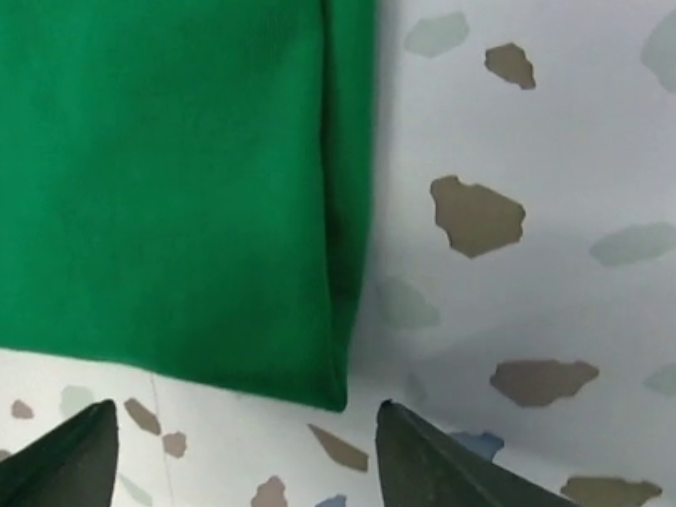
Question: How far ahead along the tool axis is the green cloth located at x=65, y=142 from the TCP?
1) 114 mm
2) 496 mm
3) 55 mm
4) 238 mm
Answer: 3)

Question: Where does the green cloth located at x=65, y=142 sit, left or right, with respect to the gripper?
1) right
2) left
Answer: 2)

